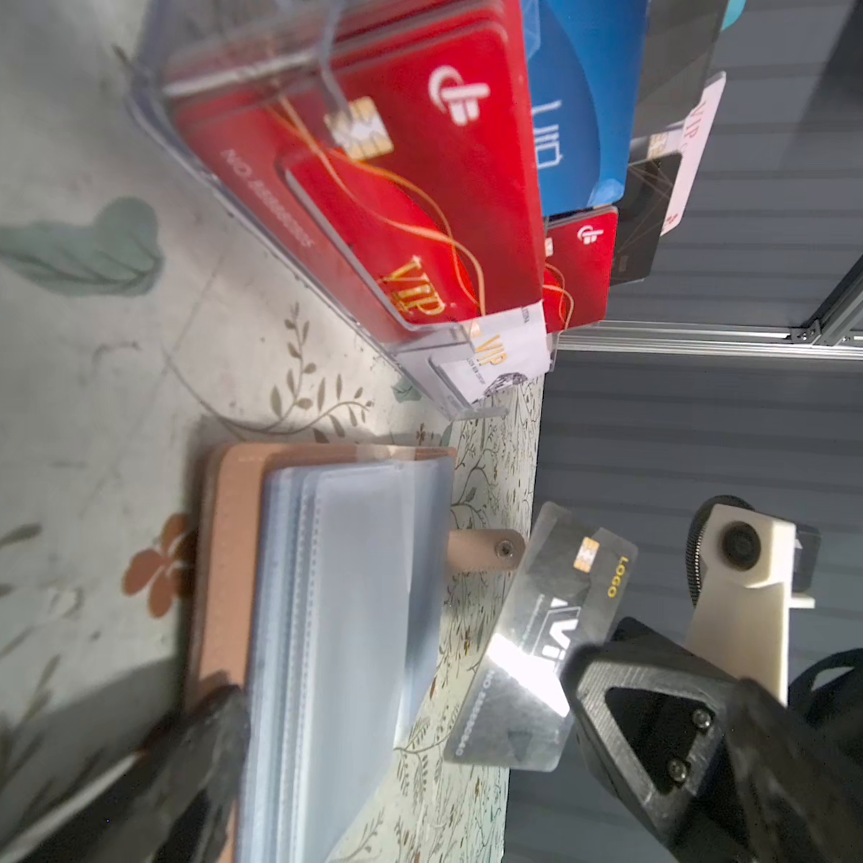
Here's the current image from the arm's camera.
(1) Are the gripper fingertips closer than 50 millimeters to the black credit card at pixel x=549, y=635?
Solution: no
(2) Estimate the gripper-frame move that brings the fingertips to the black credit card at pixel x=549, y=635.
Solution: right by 30 millimeters, down by 81 millimeters and forward by 90 millimeters
